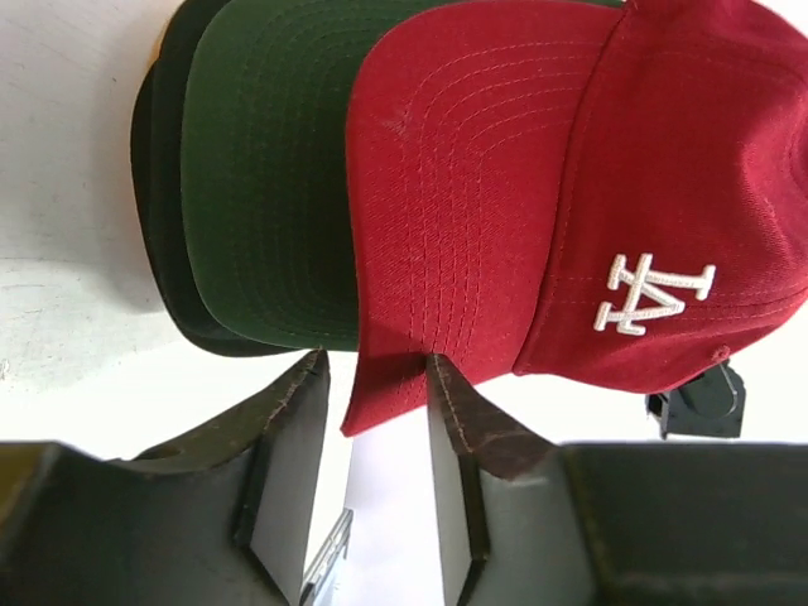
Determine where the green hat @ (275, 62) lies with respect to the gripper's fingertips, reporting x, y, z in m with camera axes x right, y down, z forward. (-0.033, -0.096, 0.010)
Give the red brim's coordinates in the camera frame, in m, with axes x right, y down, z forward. (0.018, -0.053, 0.129)
